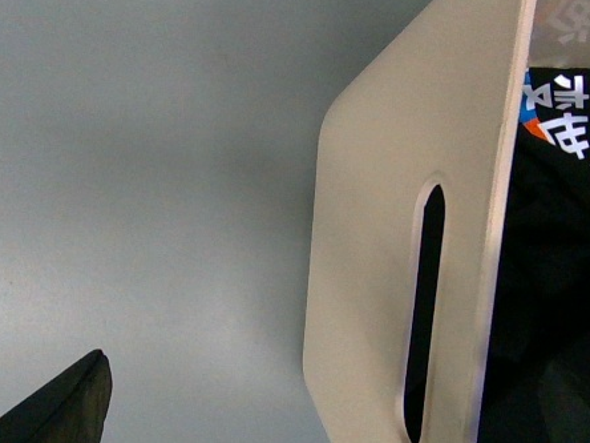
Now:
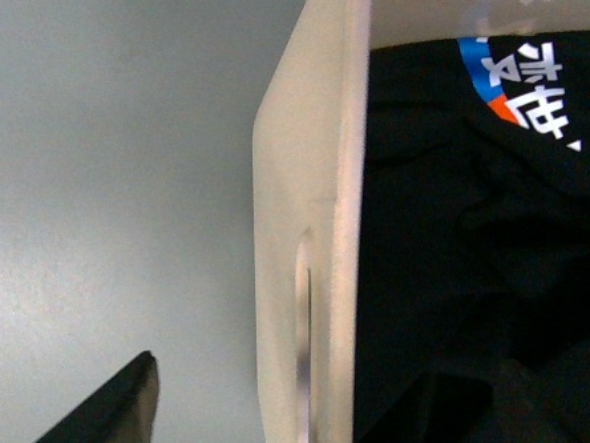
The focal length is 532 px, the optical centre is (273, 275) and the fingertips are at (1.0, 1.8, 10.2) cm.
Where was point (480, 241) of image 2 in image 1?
[512, 239]
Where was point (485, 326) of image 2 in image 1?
[511, 314]
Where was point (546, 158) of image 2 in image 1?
[571, 174]
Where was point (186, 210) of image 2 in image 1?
[251, 199]
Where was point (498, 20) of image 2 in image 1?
[538, 54]
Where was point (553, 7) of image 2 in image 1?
[586, 47]
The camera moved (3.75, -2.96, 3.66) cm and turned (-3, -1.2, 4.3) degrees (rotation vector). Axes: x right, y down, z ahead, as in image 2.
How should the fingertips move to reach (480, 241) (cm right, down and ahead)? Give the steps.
Match in image 1: (512, 239)
Lens distortion: small
Without the rotation = (512, 239) rotated by (3, 1.2, -4.3) degrees = (522, 192)
Parallax in y = 192 - 241 = -49 px
Pixels from centre = 192 - 275 = -83 px
Depth = (focal length · move down - pixels from centre · move ahead) / parallax = (532 · (-2.96) - (-83) · 3.66) / (-49) = (-1574.72 - (-303.78)) / (-49) = -1270.94 / (-49) = 25.9 cm
Right of the camera = (x - centre x) · depth / focal length = (480 - 273) · 25.9 / 532 = 10.1 cm
Down from the camera = (y - centre y) · depth / focal length = (241 - 275) · 25.9 / 532 = -1.7 cm
Offset = (right, down, depth) - fingertips = (10.1, -1.7, 25.9) - (1.0, 1.8, 10.2) = (9.1, -3.5, 15.7) cm
Between the fingers? no
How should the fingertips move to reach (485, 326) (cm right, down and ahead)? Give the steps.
Match in image 1: (511, 314)
Lens distortion: small
Without the rotation = (511, 314) rotated by (3, 1.2, -4.3) degrees = (525, 268)
Parallax in y = 268 - 326 = -58 px
Pixels from centre = 268 - 275 = -7 px
Depth = (focal length · move down - pixels from centre · move ahead) / parallax = (532 · (-2.96) - (-7) · 3.66) / (-58) = (-1574.72 - (-25.62)) / (-58) = -1549.1 / (-58) = 26.7 cm
Right of the camera = (x - centre x) · depth / focal length = (485 - 273) · 26.7 / 532 = 10.6 cm
Down from the camera = (y - centre y) · depth / focal length = (326 - 275) · 26.7 / 532 = 2.6 cm
Offset = (right, down, depth) - fingertips = (10.6, 2.6, 26.7) - (1.0, 1.8, 10.2) = (9.6, 0.8, 16.5) cm
Between the fingers? no
